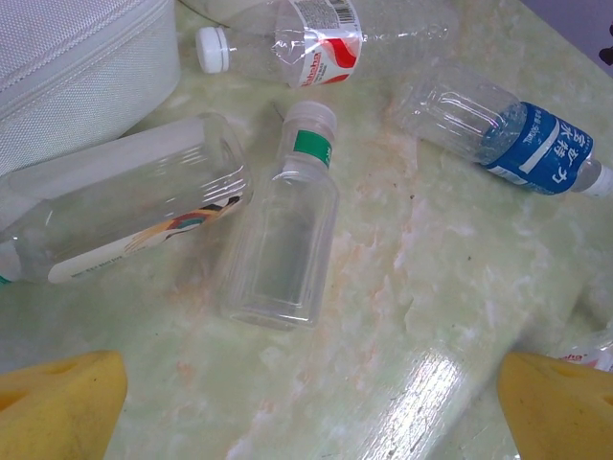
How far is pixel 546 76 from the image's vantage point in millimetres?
429

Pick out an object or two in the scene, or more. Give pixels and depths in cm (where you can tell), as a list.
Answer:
- square green-banded bottle [283,239]: 27.3 cm
- clear bottle [124,207]

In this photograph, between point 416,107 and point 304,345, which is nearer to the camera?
point 304,345

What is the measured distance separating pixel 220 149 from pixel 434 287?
0.643ft

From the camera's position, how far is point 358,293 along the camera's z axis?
0.286 m

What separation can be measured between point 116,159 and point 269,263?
117mm

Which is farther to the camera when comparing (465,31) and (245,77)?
(465,31)

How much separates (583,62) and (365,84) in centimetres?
30.7

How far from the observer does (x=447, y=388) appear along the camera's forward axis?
0.912ft

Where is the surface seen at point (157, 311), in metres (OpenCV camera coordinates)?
(-0.098, 0.054, 0.247)

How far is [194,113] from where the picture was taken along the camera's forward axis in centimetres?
30.1

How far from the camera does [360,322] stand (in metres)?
0.279

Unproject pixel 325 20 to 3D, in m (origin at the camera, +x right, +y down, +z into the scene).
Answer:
(0.014, -0.158, 0.283)

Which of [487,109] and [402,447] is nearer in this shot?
[402,447]

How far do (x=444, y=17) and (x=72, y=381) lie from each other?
0.368 metres

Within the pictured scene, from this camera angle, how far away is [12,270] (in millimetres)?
209

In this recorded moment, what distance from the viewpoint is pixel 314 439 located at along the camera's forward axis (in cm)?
24.5

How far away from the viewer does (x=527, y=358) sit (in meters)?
0.083
